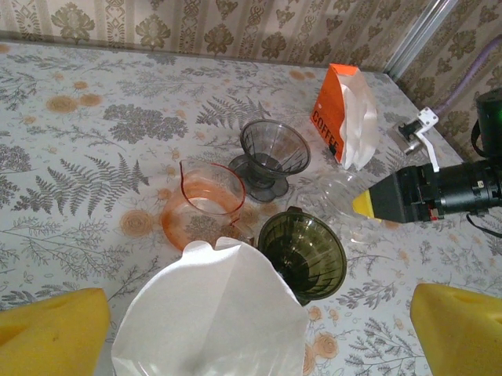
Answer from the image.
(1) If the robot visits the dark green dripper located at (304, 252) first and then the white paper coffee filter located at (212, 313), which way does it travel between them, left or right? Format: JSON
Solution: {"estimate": "left"}
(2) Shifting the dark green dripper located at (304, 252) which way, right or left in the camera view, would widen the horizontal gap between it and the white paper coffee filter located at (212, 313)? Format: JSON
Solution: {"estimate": "right"}
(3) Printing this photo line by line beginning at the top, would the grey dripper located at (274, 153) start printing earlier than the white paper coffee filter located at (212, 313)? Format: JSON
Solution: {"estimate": "yes"}
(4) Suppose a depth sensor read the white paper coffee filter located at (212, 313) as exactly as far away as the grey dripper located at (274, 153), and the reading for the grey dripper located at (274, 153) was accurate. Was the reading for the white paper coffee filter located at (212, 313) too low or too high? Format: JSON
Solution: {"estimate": "too high"}
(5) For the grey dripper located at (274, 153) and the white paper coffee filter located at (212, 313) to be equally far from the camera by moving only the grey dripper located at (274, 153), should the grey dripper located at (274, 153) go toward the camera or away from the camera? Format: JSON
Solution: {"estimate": "toward the camera"}
